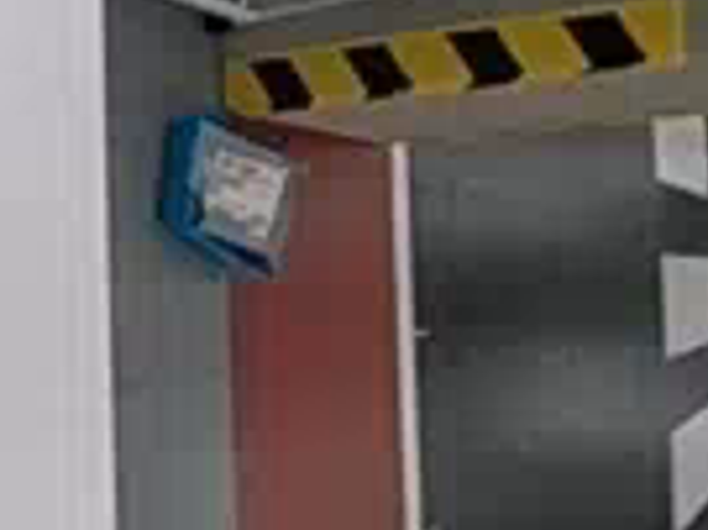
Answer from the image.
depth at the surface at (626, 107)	2.35 m
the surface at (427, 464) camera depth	3.16 m
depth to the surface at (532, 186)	4.19 m
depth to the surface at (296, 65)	2.06 m
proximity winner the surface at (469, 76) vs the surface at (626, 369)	The surface at (469, 76)
